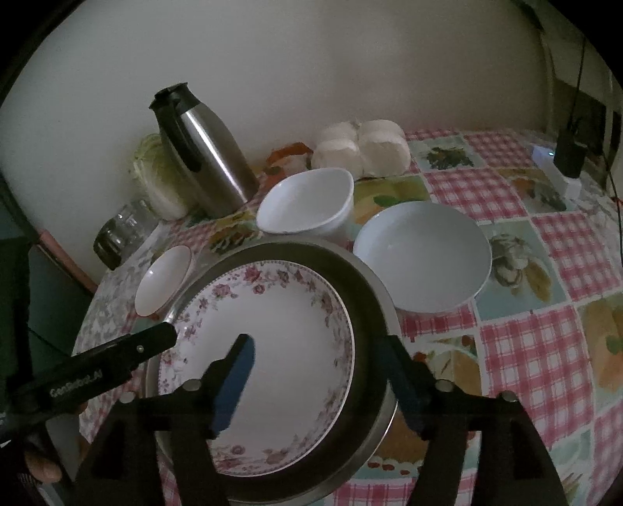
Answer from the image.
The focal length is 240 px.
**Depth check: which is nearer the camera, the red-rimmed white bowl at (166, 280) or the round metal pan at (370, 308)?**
The round metal pan

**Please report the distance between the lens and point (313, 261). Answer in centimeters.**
19.9cm

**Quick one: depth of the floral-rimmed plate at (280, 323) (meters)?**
0.201m

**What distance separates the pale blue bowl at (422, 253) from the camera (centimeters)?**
20.4cm

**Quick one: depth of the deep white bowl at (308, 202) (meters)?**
0.274m

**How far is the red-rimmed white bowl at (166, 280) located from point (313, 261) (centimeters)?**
24.8cm

